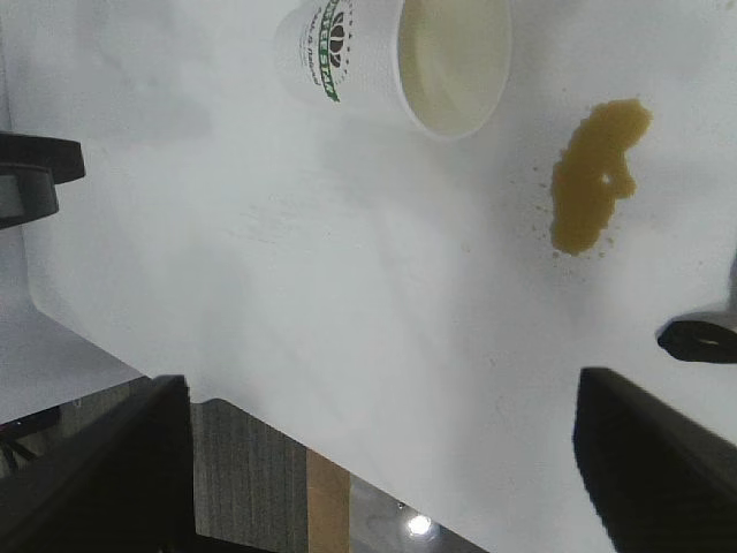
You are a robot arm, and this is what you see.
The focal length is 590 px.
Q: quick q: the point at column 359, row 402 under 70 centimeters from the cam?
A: Yes
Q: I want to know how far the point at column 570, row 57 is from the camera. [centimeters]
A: 28.6 centimeters
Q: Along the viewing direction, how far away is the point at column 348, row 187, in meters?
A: 0.383 meters
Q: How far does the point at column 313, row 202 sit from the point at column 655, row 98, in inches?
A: 8.6 inches
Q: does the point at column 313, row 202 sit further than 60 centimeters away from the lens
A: No
